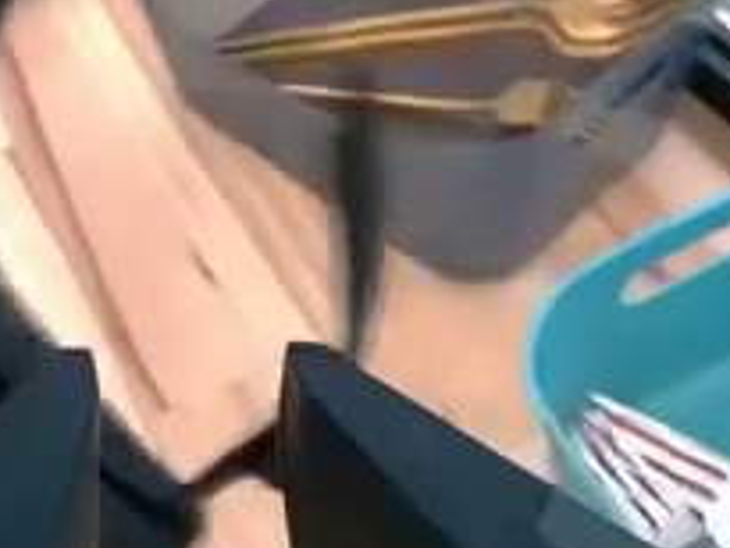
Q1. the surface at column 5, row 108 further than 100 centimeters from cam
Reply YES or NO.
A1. NO

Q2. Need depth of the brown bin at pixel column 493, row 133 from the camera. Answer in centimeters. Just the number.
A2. 43.2

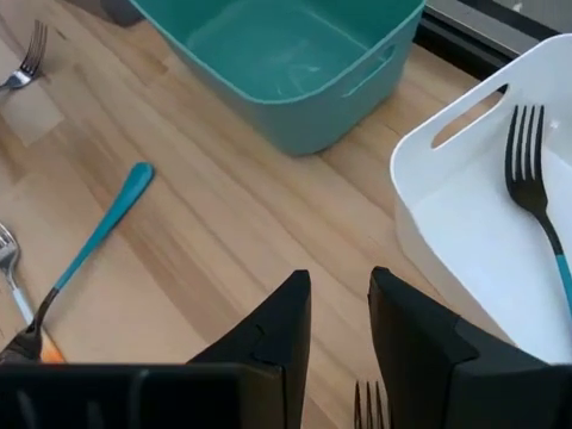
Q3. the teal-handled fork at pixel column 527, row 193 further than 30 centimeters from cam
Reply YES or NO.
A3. NO

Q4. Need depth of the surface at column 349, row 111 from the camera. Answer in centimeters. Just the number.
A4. 25.5

